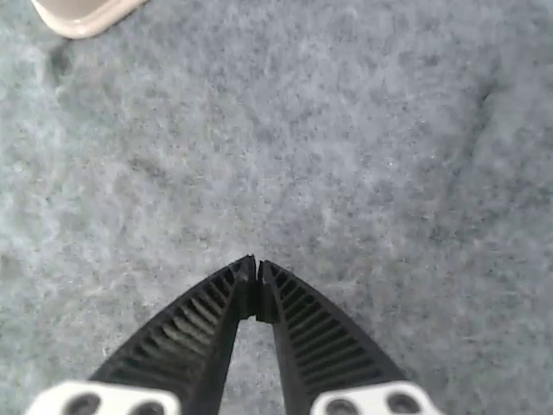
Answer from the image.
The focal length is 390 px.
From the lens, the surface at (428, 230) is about 0.136 metres away.
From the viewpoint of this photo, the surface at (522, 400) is 0.126 metres away.
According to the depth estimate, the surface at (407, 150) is 0.141 metres from the camera.
